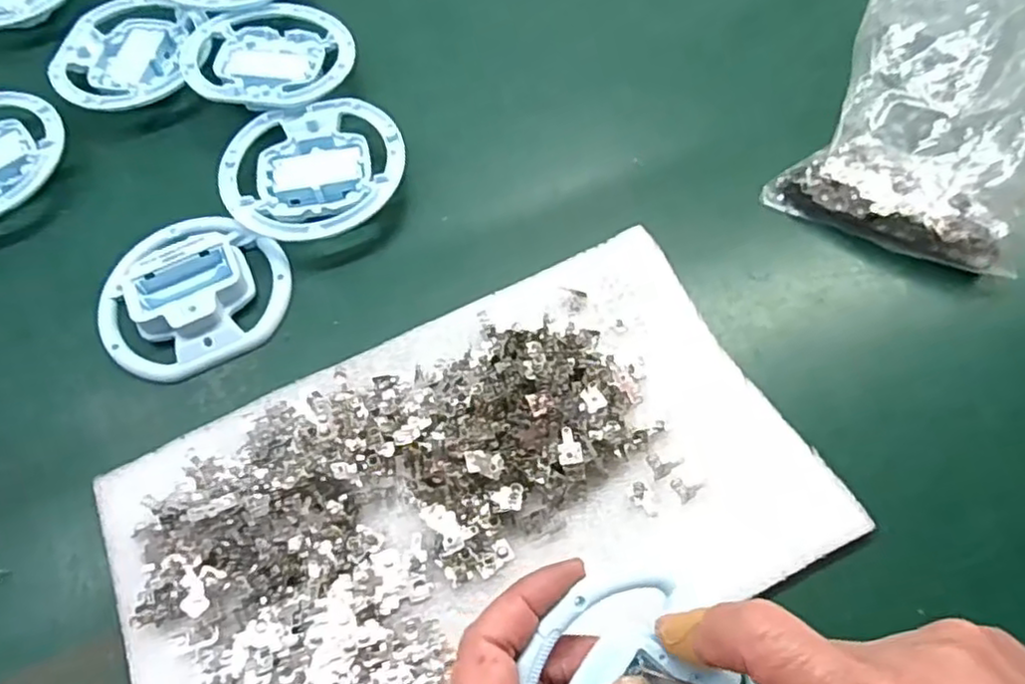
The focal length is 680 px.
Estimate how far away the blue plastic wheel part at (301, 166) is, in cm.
40.1
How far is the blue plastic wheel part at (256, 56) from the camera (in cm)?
43.5
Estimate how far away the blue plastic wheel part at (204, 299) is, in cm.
37.3
